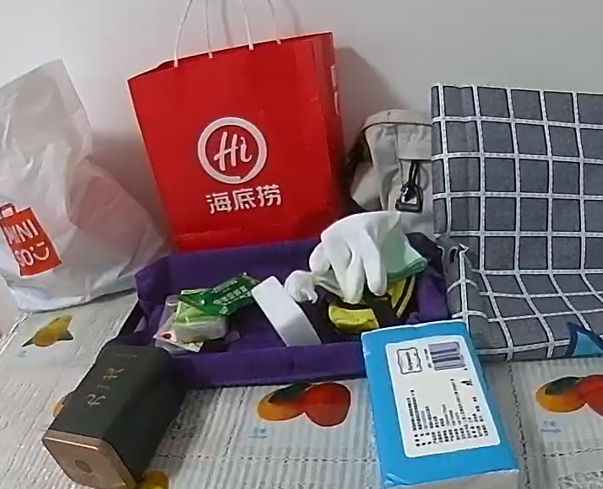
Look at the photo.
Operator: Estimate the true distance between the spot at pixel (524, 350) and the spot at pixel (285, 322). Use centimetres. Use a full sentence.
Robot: The spot at pixel (285, 322) lies at a distance from the spot at pixel (524, 350) of about 22.0 centimetres.
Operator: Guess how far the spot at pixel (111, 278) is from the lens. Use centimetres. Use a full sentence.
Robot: The depth of the spot at pixel (111, 278) is 66.4 centimetres.
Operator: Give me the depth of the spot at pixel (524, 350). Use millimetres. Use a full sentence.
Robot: From where the picture was taken, the spot at pixel (524, 350) is about 426 millimetres away.
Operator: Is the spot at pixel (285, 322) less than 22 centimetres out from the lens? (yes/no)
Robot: No.
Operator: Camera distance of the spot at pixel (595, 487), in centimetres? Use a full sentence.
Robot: The z-distance from the camera to the spot at pixel (595, 487) is 30.4 centimetres.
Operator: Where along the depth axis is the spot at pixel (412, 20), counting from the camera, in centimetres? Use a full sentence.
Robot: The z-distance from the camera to the spot at pixel (412, 20) is 63.9 centimetres.
